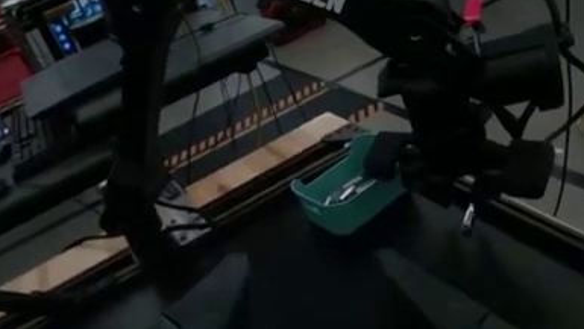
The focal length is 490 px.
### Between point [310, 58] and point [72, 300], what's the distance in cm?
314.1cm.

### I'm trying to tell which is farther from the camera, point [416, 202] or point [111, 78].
Point [111, 78].

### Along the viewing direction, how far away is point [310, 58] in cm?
360.0cm.

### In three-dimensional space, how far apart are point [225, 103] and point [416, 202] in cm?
273.3cm.

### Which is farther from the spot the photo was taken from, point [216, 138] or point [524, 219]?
Point [216, 138].

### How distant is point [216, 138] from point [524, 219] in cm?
242.9cm.

